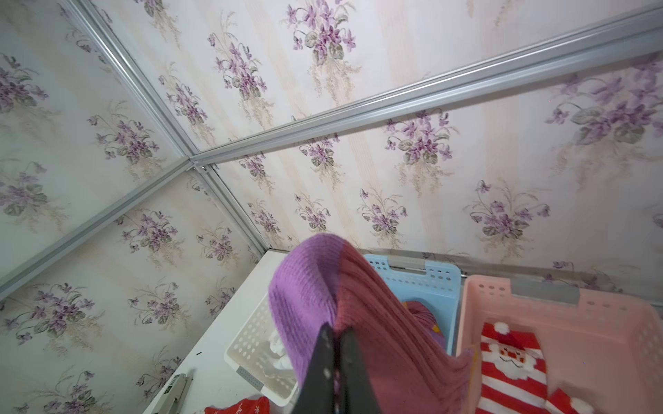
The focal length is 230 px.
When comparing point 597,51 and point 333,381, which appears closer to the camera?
point 333,381

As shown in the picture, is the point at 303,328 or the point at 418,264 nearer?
the point at 303,328

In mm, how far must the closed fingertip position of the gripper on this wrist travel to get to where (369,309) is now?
18

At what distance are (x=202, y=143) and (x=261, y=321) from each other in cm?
49.5

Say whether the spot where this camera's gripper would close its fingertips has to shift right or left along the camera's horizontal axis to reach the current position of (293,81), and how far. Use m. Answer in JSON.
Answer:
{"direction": "left", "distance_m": 0.078}

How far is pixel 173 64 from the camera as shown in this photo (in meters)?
0.546

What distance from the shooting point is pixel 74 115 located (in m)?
0.526

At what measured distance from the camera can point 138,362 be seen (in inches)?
24.47

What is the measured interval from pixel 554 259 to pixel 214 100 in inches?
30.58

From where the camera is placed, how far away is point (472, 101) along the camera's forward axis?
0.339m

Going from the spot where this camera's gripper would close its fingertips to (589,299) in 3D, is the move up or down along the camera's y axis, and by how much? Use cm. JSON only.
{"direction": "down", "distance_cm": 7.5}

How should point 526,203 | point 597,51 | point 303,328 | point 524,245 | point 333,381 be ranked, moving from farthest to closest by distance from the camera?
point 524,245 > point 526,203 > point 597,51 > point 303,328 > point 333,381

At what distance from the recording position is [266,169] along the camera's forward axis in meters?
0.643

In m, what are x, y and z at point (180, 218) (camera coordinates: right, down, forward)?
(-0.466, 0.036, 0.704)

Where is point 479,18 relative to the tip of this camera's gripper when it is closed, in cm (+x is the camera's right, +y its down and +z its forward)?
(17.9, -26.5, 19.0)

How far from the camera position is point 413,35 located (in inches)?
12.77

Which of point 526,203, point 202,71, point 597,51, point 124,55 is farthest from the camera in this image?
point 124,55

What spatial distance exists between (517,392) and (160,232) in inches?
33.37

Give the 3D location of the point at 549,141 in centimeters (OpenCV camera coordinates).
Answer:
(30.4, -8.4, 32.6)

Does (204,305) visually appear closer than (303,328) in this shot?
No

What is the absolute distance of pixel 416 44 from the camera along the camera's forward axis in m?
0.329

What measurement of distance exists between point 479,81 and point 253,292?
741 millimetres

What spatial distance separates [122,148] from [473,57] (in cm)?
78.2

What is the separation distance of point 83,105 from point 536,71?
33.71 inches

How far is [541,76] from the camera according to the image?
253 mm

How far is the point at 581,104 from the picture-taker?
28.8 cm

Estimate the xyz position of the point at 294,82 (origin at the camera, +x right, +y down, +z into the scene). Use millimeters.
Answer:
(-76, -223, 450)
